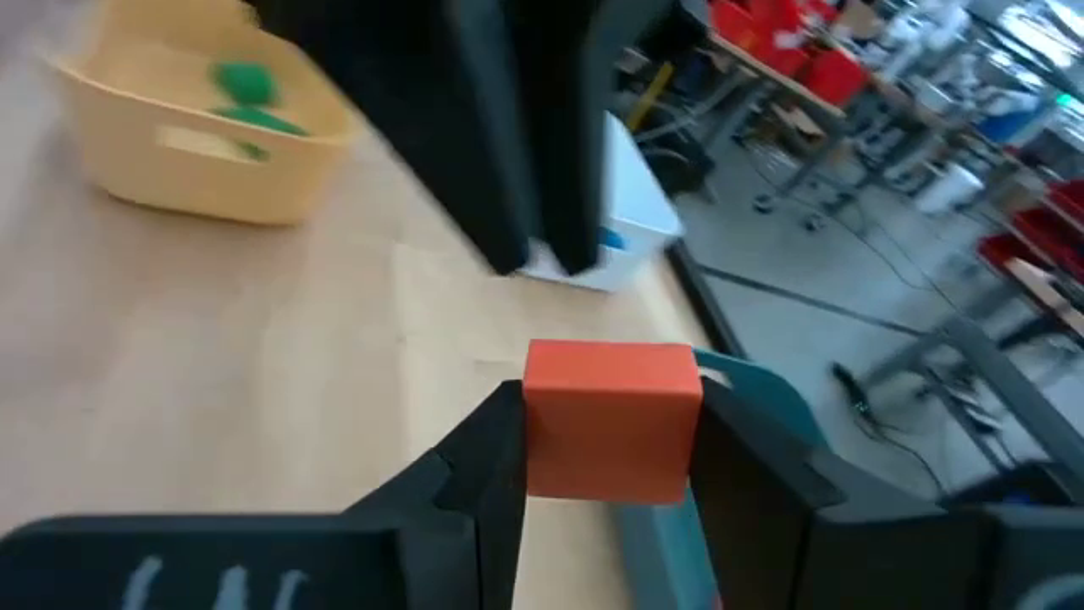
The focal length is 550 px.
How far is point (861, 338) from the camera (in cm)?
296.2
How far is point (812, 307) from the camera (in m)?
2.921
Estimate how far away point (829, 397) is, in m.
2.348
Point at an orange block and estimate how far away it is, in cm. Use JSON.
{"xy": [612, 392], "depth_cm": 9.0}
